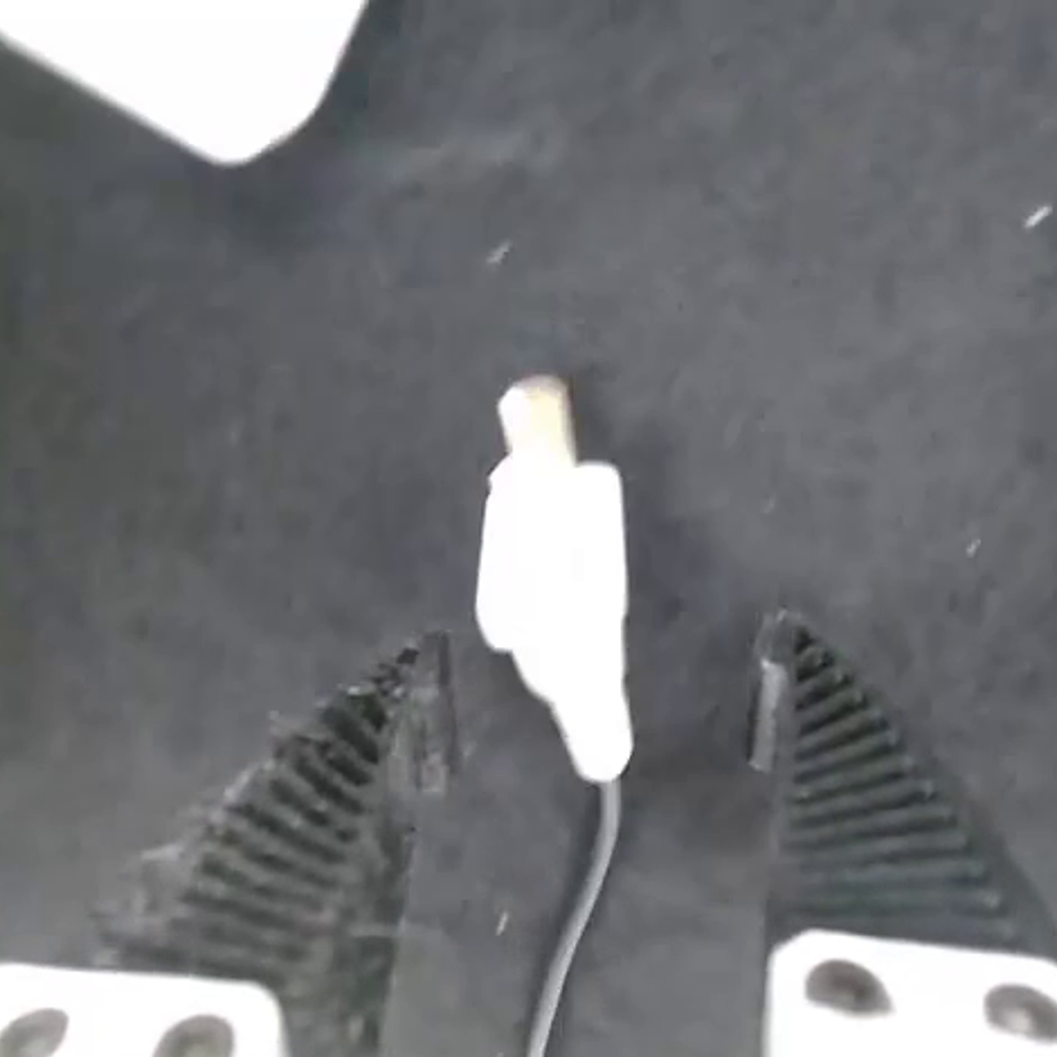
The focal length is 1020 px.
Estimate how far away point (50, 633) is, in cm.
13.3
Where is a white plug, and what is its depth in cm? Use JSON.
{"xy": [552, 606], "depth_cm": 11.7}
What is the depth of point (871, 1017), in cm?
7.4
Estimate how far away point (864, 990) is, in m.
0.076
